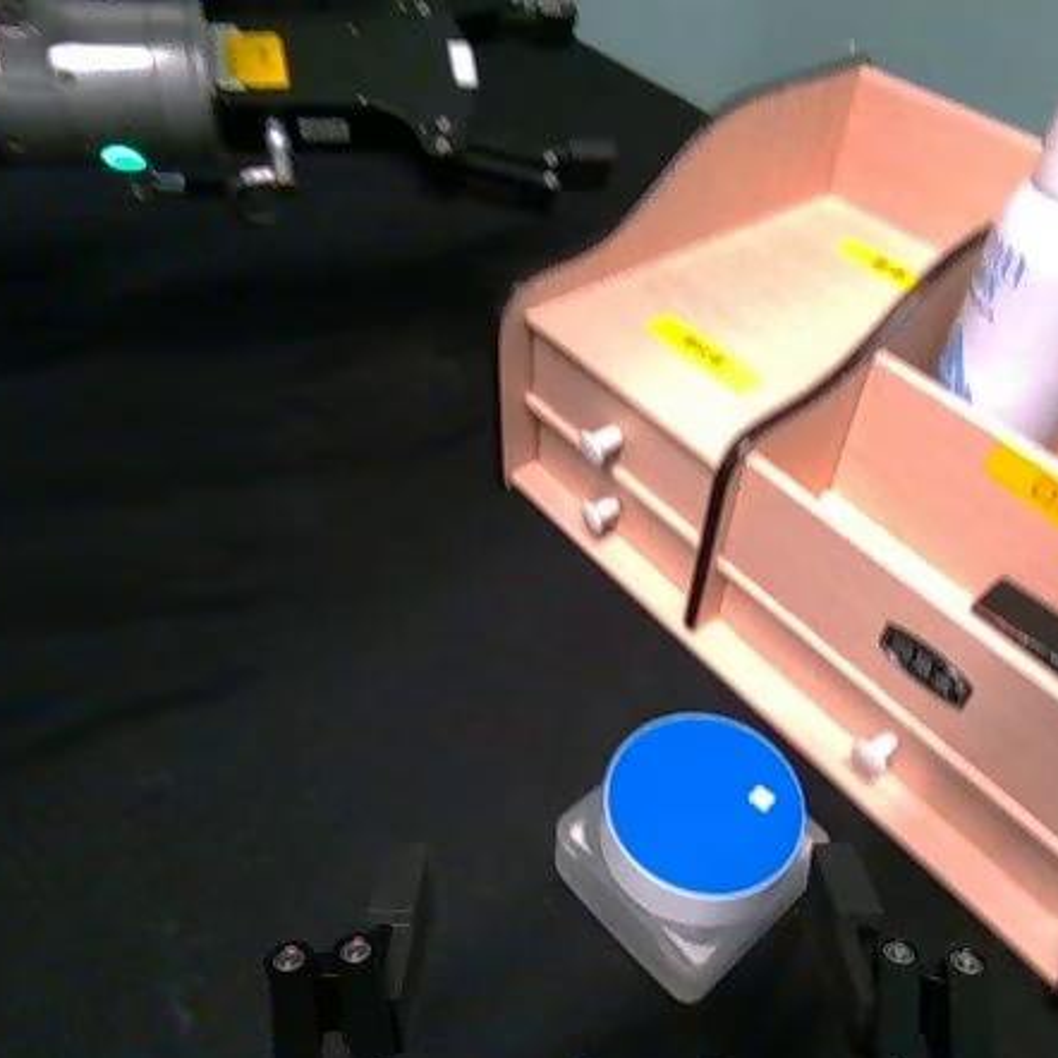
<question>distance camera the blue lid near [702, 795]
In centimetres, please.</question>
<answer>25.2 centimetres</answer>
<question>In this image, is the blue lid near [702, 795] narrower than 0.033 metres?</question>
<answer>no</answer>
